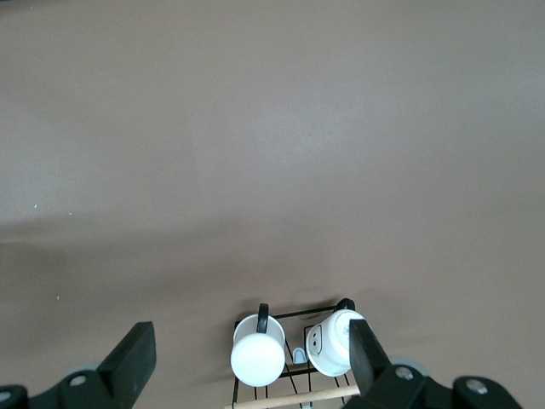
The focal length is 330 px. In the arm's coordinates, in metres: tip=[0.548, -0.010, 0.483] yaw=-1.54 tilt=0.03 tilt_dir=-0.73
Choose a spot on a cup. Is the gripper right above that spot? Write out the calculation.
Cup: pixel (258, 357)
Where the gripper would land: (260, 215)
Error right in the picture ≈ -0.005 m
Error up in the picture ≈ -0.207 m
Picture right, in the arm's axes = (cos(yaw), sin(yaw)) = (cos(-1.54), sin(-1.54)) = (0.031, -1.000)
Picture up, in the arm's axes = (-sin(yaw), cos(yaw)) = (1.000, 0.031)
Move = error right × picture right + error up × picture up = -0.005 × (0.031, -1.000) + (-0.207) × (1.000, 0.031) = (-0.207, -0.001) m
Target = tip + move = (0.548, -0.010) + (-0.207, -0.001) = (0.341, -0.011) m
Distance to move = √((-0.207)² + (-0.001)²) = 0.207 m
Lined up (within 0.02 m)? 0.207 ≥ 0.02, so no
